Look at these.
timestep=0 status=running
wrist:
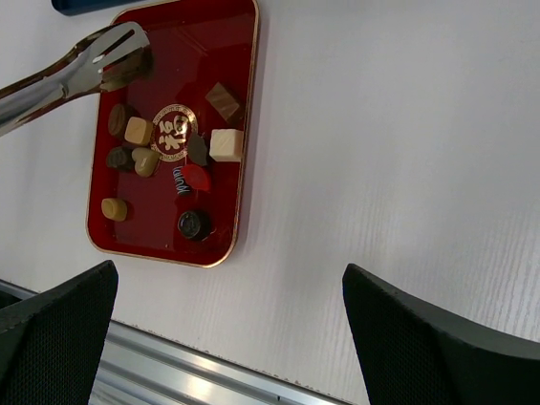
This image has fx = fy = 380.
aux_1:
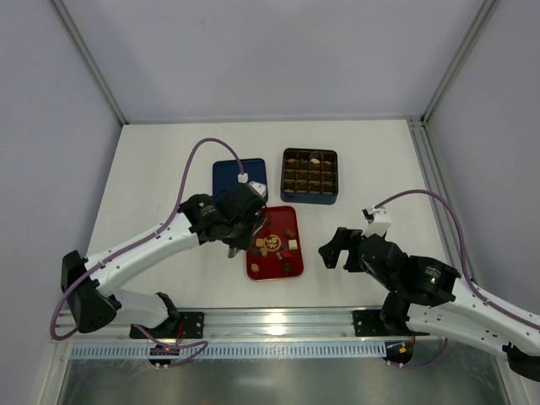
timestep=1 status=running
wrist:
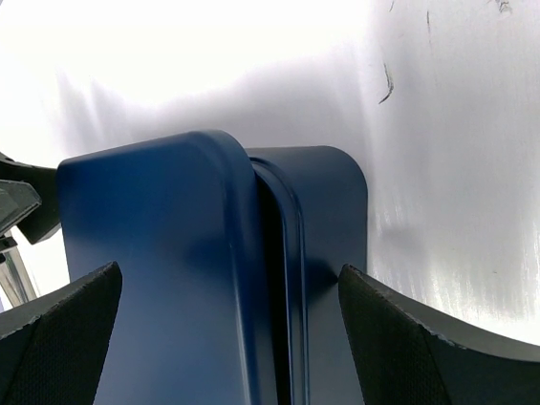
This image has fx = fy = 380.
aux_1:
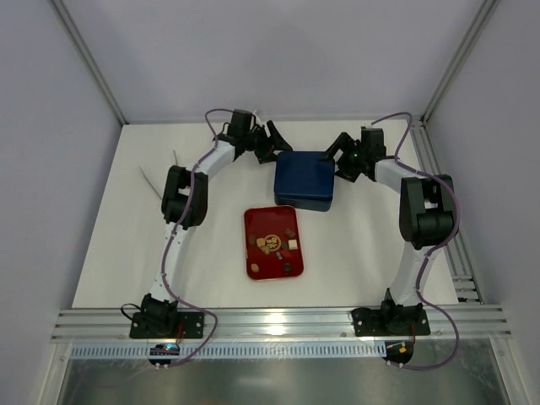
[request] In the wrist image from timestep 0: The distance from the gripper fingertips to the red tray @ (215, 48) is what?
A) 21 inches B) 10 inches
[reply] B
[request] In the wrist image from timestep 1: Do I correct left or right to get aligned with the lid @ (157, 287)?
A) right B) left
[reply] B
